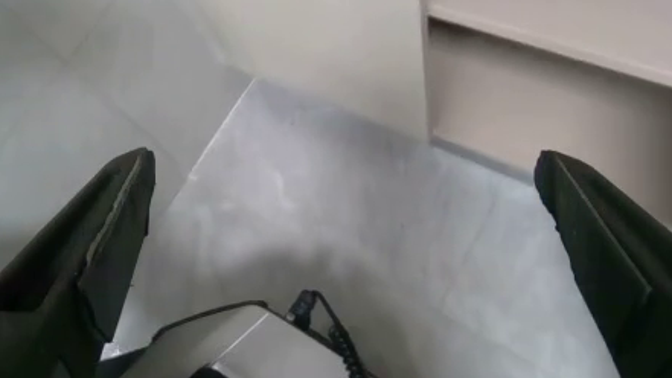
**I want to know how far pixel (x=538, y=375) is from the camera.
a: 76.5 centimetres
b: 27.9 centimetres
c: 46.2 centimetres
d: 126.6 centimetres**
a

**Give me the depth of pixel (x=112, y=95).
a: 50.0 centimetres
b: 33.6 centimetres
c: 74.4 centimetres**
c

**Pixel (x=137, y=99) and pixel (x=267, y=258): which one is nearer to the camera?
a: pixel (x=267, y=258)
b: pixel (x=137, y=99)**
b

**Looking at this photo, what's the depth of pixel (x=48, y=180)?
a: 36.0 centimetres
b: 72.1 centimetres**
b

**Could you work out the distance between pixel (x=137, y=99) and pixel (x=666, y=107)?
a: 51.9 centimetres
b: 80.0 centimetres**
b

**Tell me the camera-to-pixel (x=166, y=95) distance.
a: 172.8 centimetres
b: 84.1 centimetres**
b

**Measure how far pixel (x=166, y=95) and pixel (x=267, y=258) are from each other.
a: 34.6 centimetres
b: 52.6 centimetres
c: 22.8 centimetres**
a

